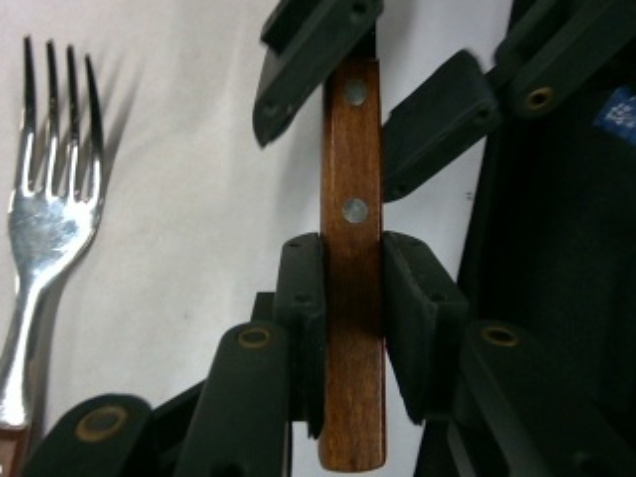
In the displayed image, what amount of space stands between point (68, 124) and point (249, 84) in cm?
5.7

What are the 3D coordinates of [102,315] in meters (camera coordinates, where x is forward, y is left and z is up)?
(0.129, 0.065, -0.023)

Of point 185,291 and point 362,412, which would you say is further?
point 185,291

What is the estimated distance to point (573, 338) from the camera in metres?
0.191

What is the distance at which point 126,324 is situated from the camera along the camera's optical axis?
0.131m

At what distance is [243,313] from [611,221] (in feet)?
0.539

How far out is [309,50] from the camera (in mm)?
79

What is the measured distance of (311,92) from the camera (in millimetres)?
89

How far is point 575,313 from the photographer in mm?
191

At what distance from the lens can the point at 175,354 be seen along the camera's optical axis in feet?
0.438

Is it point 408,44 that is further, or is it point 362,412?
point 408,44

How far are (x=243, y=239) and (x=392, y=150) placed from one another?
56 millimetres

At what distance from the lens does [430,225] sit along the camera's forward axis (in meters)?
0.154

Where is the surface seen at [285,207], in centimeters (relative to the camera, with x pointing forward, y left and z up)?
(14.3, 1.1, 1.0)

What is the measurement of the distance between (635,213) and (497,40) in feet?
0.324

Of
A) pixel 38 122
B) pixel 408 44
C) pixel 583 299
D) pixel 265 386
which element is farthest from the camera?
pixel 583 299

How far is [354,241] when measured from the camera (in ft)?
0.294

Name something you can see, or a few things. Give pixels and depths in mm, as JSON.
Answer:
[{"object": "fork", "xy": [44, 219], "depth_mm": 126}, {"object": "brown riveted wooden handle", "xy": [352, 150], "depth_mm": 90}]
